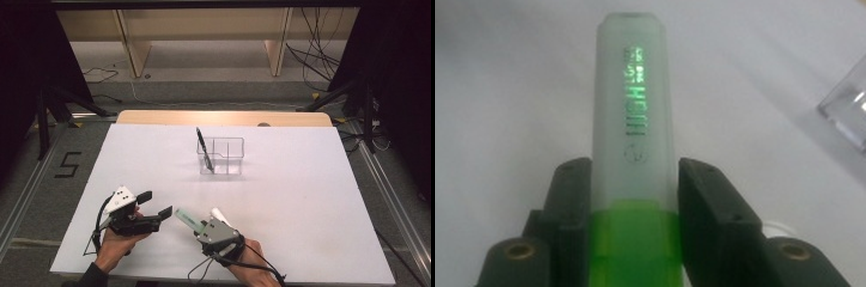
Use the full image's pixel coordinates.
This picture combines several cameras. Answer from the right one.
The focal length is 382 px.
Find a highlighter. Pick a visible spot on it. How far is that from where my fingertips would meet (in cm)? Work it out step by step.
Where the fingertips would meet: pixel (630, 185), depth ≈ 11.2 cm
Highlighter: pixel (633, 242), depth ≈ 7.8 cm
Forward = object depth - fingertip depth = 7.8 - 11.2 = -3.4 cm
Right of the fingertips ≈ -0.2 cm
Down from the fingertips ≈ 1.0 cm
Straight-line distance = √(forward² + right² + down²) = √((-3.4)² + (-0.2)² + 1.0²) = 3.5 cm
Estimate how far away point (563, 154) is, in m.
0.181
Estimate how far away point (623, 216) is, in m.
0.080
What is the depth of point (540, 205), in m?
0.162
